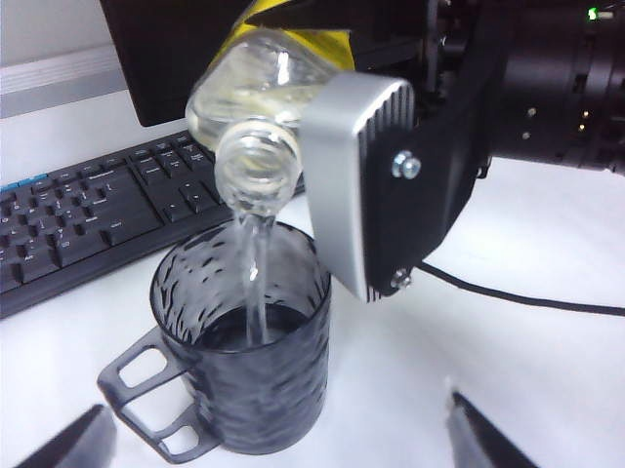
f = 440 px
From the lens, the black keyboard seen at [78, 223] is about 32.9 cm away.
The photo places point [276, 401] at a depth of 19.5 cm.
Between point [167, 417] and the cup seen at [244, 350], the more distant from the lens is point [167, 417].
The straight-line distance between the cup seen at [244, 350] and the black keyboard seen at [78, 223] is 22.8 cm.
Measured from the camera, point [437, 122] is 11.6 cm away.
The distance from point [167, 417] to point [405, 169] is 20.5 cm.
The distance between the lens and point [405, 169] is 11.1 cm.
